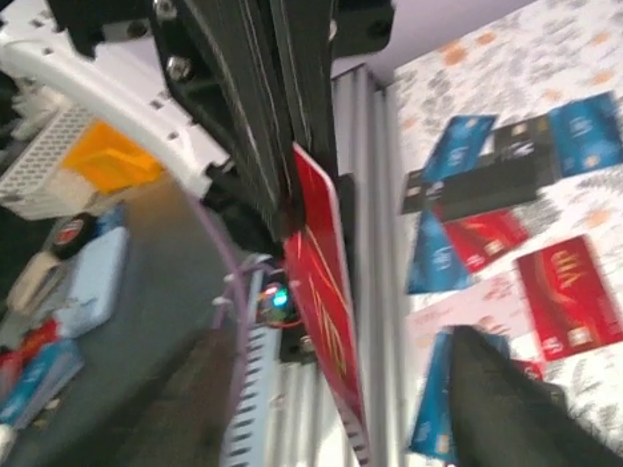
To slide the blue card at 582,121 toward the centre of the photo, which side of it should you push on, right or left? right
One statement says the blue card at 582,121 is right of the image centre; another says it is left. Which should be rejected, the first or the second? the second
The red card at 575,314 would fall on which page of a book spread, right or left, if the image is printed mirrored? left
